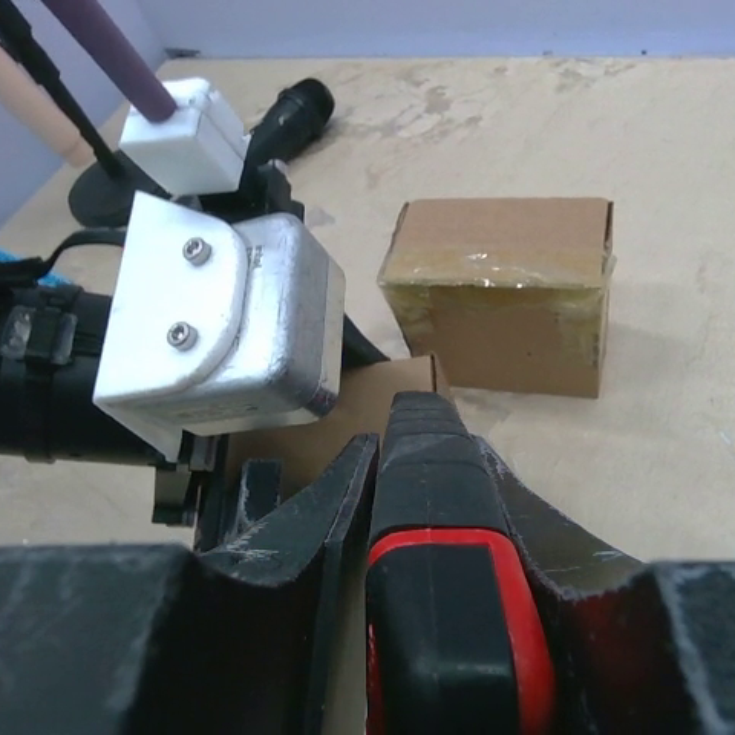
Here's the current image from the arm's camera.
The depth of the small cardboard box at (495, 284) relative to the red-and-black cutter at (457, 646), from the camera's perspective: farther.
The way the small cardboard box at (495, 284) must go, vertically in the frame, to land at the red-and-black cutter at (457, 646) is down.
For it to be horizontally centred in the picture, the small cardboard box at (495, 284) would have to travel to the left.
